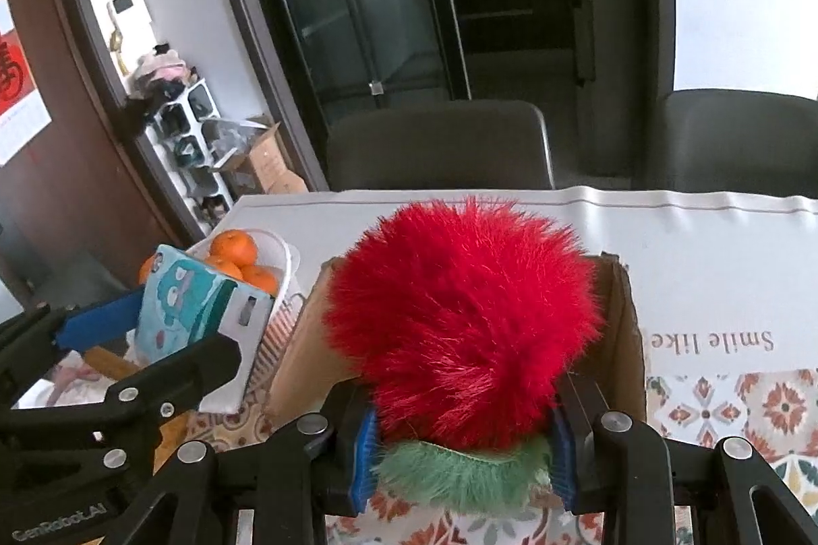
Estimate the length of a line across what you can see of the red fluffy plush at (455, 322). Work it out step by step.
Actual span: about 6.4 cm
Opposite edges: (330, 307), (589, 340)
Span in pixels = sqrt((589 - 330)^2 + (340 - 307)^2) = 261 px
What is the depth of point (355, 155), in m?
0.670
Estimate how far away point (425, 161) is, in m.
0.641
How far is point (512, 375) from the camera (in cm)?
8.3
